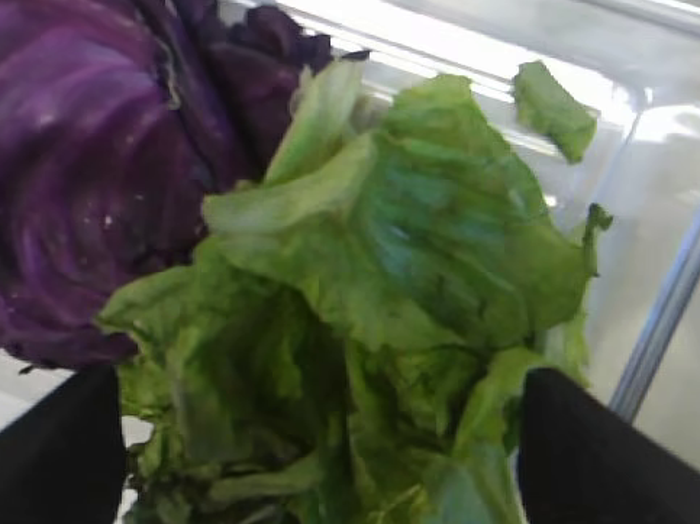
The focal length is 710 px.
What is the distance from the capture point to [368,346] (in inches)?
5.22

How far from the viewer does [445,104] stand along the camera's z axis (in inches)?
6.32

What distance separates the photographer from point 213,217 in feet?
0.401

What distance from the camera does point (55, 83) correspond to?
13.8 cm

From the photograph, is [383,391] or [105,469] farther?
[383,391]

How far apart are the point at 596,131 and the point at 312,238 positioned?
0.265 feet

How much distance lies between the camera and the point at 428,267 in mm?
151

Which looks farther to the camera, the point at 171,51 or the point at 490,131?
the point at 490,131

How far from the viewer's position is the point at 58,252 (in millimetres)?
149

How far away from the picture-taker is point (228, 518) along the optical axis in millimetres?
142

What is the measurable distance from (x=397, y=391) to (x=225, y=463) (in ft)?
0.120

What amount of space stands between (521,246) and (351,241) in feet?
0.149

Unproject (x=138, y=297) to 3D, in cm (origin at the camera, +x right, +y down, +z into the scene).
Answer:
(-4.0, 0.7, 13.4)

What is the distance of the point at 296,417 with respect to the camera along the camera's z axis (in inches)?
5.39

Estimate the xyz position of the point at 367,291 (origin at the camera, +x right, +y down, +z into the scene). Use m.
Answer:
(0.003, 0.006, 0.132)

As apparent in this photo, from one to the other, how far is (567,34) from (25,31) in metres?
0.118

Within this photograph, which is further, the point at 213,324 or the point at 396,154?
the point at 396,154

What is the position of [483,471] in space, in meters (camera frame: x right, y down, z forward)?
(0.026, 0.041, 0.142)

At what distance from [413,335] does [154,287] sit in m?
0.050

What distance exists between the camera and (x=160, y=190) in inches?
5.72

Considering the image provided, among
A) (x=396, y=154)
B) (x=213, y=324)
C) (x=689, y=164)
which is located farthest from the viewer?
(x=689, y=164)

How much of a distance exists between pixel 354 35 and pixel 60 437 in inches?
4.47

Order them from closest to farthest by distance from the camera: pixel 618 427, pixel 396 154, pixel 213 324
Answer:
pixel 618 427, pixel 213 324, pixel 396 154
